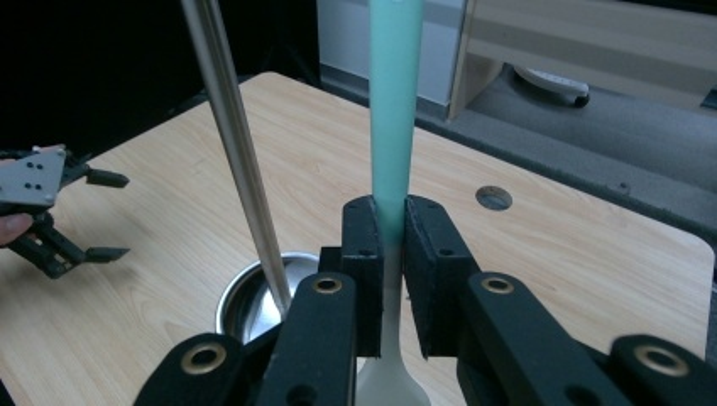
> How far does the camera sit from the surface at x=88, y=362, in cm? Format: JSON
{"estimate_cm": 35.5}
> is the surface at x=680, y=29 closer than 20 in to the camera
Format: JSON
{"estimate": false}
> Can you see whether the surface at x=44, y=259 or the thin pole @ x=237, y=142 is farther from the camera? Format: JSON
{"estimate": "surface at x=44, y=259"}
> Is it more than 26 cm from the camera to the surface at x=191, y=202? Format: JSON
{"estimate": true}
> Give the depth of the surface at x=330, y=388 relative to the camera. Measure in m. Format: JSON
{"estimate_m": 0.048}
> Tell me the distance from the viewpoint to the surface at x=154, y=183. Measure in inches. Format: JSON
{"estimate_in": 21.0}
